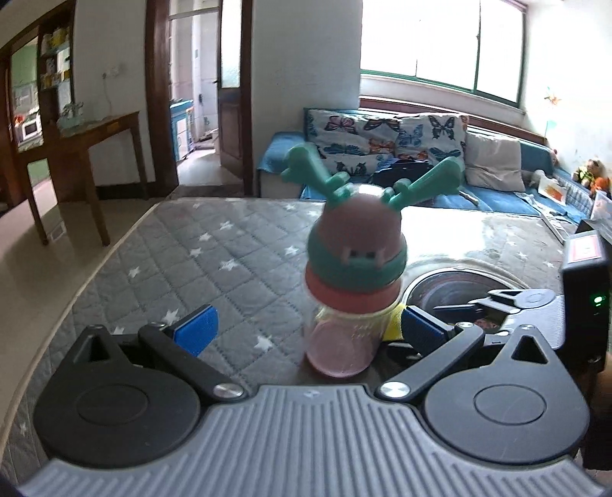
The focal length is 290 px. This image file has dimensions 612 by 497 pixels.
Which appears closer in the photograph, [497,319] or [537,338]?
[537,338]

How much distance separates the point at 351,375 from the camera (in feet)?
0.882

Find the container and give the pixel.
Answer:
(344, 337)

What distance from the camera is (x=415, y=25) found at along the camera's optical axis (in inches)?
87.37

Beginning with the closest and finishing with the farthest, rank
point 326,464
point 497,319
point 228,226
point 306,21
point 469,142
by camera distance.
1. point 326,464
2. point 497,319
3. point 228,226
4. point 306,21
5. point 469,142

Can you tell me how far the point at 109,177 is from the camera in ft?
7.121

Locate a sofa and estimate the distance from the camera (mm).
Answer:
(492, 200), 1608 mm

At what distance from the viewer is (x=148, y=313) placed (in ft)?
1.082

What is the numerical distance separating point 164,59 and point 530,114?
152.45 inches

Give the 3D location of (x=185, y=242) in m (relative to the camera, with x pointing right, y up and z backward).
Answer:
(-0.229, -0.004, -0.480)

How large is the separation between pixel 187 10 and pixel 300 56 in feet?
9.115

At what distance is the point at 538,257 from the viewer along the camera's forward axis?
48.2 centimetres

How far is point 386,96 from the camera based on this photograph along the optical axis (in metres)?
2.402

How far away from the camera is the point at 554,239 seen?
21.67 inches

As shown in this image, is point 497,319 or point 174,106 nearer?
point 497,319

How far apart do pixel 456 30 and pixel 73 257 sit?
4189mm

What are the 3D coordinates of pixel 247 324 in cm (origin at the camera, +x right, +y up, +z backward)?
(-8.1, -10.5, -34.1)

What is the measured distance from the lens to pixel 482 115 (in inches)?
98.09

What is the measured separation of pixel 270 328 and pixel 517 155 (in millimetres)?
2524
